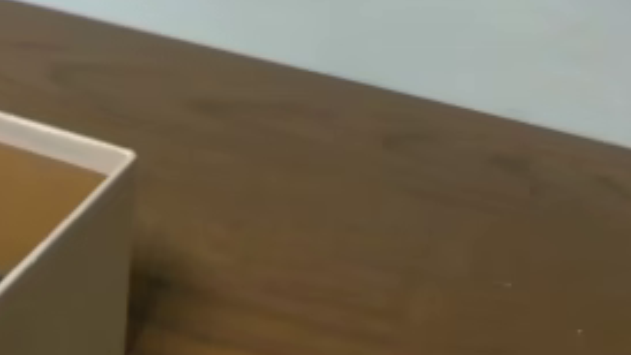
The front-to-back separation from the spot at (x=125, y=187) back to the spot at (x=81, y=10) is 35 centimeters.
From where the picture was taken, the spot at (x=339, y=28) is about 59 centimeters away.
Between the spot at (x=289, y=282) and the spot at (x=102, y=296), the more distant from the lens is the spot at (x=289, y=282).
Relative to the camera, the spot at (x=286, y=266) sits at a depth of 39 centimeters.
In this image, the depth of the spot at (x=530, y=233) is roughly 46 centimeters.
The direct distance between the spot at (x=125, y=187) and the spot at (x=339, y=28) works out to 35 centimeters.
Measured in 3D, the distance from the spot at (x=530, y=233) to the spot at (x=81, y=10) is 40 centimeters.
